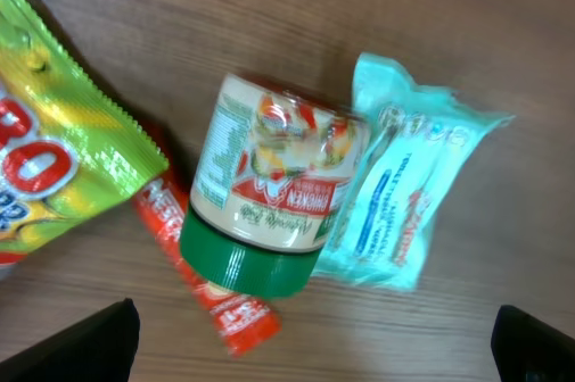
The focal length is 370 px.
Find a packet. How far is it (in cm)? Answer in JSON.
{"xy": [430, 130], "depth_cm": 18.4}
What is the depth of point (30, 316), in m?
0.207
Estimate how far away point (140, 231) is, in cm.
20.3
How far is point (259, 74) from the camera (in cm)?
18.8
